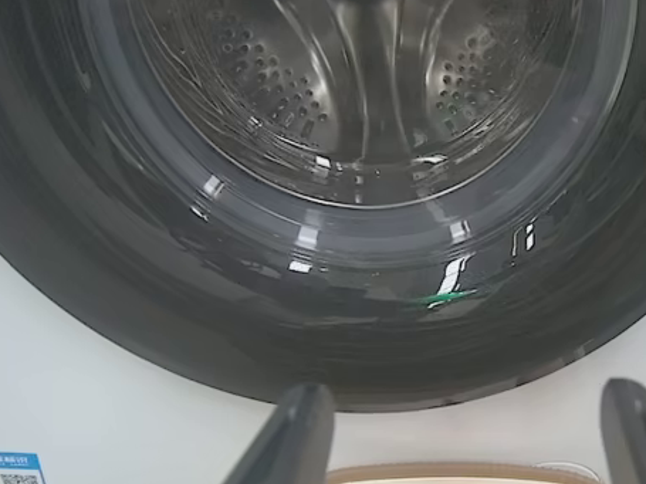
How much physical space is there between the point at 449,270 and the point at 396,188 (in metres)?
0.070

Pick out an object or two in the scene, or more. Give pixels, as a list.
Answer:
- glass (352, 6)

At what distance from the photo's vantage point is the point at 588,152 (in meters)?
0.452

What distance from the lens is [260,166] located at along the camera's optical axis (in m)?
0.488

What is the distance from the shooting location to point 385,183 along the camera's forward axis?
0.499 metres

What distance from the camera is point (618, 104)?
0.432 metres

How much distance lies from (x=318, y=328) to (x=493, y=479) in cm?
20.8

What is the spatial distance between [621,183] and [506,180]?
0.263 ft

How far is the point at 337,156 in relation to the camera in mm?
494

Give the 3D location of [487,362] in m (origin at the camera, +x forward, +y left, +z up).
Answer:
(0.482, -0.119, -0.087)

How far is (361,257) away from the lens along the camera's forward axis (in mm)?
499

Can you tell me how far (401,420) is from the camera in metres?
0.561

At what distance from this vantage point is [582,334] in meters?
0.463

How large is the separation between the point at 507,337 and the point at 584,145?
14.4 centimetres

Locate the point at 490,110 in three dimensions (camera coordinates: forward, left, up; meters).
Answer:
(0.467, -0.114, 0.090)
